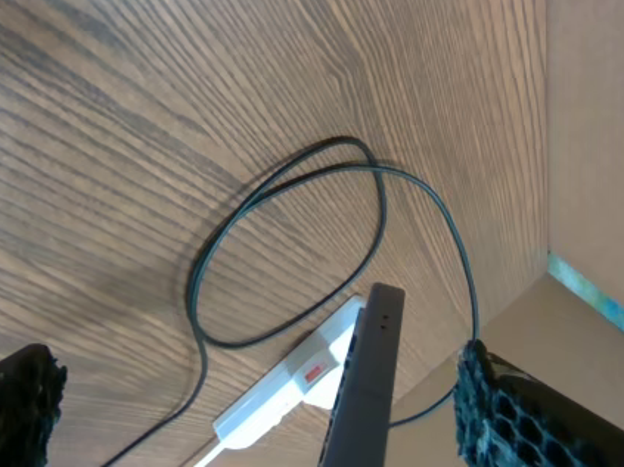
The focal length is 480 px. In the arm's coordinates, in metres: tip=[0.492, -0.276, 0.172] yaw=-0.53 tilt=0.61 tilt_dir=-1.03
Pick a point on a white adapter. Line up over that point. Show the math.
White adapter: at (301, 379)
Spot straight below the gripper: (52, 47)
Gap right in the image: about 0.124 m
Gap up in the image: about -0.342 m
Image right, in the arm's axes = (cos(yaw), sin(yaw)) = (cos(-0.53), sin(-0.53)) = (0.863, -0.506)
Image up, in the arm's axes = (-sin(yaw), cos(yaw)) = (0.506, 0.863)
Move = gap right * image right + gap up * image up = 0.124 * (0.863, -0.506) + (-0.342) * (0.506, 0.863) = (-0.066, -0.358) m
New position = tip + move = (0.492, -0.276) + (-0.066, -0.358) = (0.426, -0.634) m
Distance to move = sqrt((-0.066)^2 + (-0.358)^2) = 0.364 m
Lined up before moving (within 0.02 m)? 0.364 >= 0.02, so no
